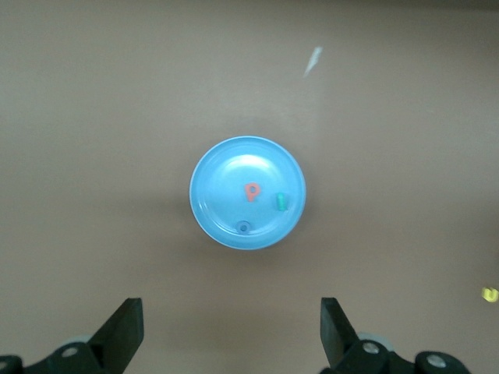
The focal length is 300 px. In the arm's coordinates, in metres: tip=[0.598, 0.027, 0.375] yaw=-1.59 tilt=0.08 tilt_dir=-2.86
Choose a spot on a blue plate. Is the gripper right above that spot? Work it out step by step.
Blue plate: pixel (248, 191)
Going straight down, the gripper lands at: (240, 190)
Gap right in the image ≈ 0.013 m
Gap up in the image ≈ -0.003 m
Image right, in the arm's axes = (cos(yaw), sin(yaw)) = (cos(-1.59), sin(-1.59)) = (-0.019, -1.000)
Image up, in the arm's axes = (-sin(yaw), cos(yaw)) = (1.000, -0.019)
Move = gap right × image right + gap up × image up = 0.013 × (-0.019, -1.000) + (-0.003) × (1.000, -0.019) = (-0.003, -0.013) m
New position = tip + move = (0.598, 0.027) + (-0.003, -0.013) = (0.595, 0.014) m
Length of the move = √((-0.003)² + (-0.013)²) = 0.013 m
Lined up (within 0.02 m)? 0.013 < 0.02, so yes
